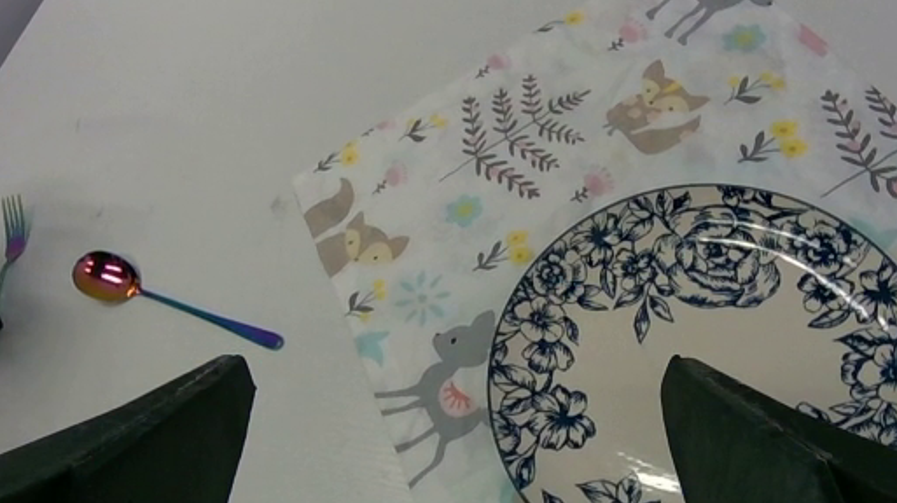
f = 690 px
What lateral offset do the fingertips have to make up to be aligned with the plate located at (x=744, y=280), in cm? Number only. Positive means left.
-15.5

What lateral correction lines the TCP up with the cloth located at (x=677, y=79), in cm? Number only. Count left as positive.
-14.6

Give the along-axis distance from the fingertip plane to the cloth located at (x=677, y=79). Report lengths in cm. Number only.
31.0

